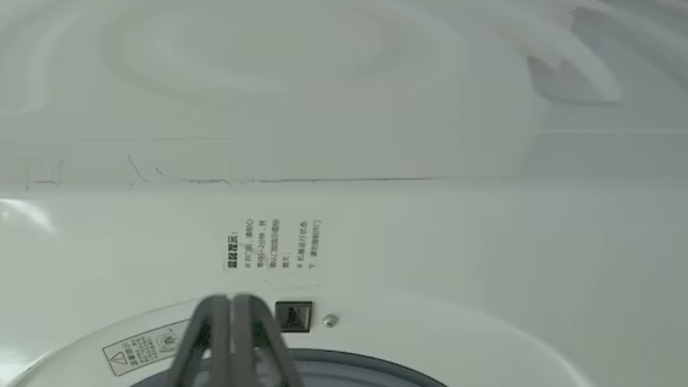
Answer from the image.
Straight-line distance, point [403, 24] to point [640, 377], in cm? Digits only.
35.0

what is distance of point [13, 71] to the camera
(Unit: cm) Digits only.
39.8

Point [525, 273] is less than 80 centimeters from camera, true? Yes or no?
yes

